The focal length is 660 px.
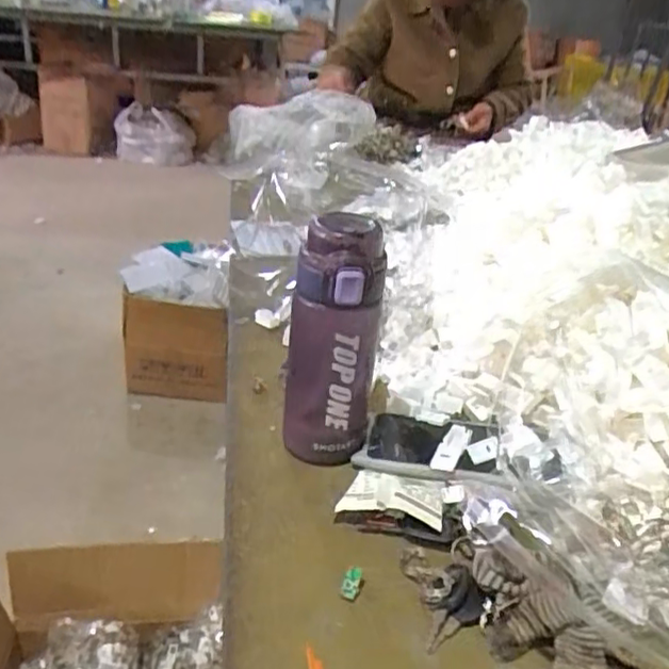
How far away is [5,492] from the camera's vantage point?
1.506m

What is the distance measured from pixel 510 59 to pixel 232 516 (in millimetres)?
1602

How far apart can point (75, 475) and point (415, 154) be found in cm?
105.5

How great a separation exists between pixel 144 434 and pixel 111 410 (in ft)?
0.422

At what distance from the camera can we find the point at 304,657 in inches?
15.85

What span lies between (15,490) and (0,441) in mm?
166

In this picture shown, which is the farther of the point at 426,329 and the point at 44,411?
the point at 44,411

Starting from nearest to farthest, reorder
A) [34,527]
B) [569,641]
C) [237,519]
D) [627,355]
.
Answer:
[569,641]
[237,519]
[627,355]
[34,527]

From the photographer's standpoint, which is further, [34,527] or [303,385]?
[34,527]

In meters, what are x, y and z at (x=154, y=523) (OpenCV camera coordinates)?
(-0.390, 0.411, 1.437)

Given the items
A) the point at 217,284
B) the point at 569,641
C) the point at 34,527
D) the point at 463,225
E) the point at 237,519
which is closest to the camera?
the point at 569,641

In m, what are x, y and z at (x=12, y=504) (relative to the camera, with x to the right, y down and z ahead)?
(-0.721, 0.380, 1.478)

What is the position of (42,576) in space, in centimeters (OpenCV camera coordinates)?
(-43.6, 36.2, 98.6)

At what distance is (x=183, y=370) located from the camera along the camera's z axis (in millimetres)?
1732

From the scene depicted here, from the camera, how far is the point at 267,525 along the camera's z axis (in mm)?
494

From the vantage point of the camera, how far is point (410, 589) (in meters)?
0.452

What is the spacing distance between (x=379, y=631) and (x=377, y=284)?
0.236 metres

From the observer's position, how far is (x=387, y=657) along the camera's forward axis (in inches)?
16.18

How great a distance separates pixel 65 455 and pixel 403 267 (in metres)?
1.079

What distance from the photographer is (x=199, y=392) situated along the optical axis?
5.743 feet

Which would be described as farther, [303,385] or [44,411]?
[44,411]

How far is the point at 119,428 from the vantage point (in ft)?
5.421

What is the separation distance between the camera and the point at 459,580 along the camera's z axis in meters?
0.448
